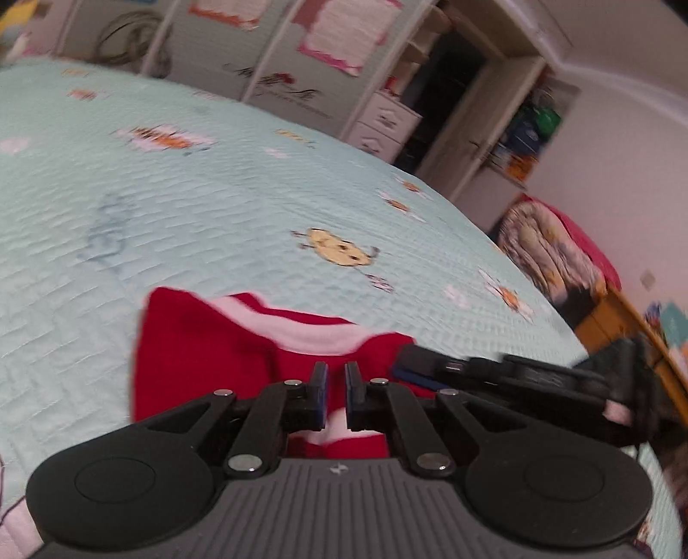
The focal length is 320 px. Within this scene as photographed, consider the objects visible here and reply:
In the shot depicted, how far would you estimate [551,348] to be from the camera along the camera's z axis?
576mm

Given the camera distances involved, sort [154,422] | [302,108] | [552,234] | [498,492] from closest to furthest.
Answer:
[498,492], [154,422], [552,234], [302,108]

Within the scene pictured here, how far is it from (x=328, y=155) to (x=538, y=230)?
3.839 ft

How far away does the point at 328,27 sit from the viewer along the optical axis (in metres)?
1.427

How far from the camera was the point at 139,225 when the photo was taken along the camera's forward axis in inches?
9.85

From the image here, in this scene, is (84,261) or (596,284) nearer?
(84,261)

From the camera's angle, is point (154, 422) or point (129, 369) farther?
point (129, 369)

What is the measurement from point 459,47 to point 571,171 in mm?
2198

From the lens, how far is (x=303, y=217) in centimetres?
43.4

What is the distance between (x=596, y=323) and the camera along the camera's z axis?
44.20 inches

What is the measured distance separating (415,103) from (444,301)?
4352 mm

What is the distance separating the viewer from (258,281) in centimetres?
28.2

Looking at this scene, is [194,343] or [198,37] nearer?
[194,343]

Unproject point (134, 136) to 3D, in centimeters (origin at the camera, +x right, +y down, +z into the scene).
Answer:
(-32.0, -24.4, 38.3)

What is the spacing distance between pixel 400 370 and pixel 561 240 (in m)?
1.522

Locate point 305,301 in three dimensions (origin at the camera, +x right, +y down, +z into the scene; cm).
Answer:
(-3.1, 0.9, 29.4)

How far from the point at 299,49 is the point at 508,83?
5.782 feet

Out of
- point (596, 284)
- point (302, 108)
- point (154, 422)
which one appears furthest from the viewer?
point (302, 108)

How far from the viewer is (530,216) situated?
1.417 metres

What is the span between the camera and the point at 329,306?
0.308 m

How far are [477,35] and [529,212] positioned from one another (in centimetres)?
204.1

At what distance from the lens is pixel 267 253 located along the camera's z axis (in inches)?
12.75

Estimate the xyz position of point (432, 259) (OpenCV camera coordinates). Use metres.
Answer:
(0.172, -0.059, 0.574)
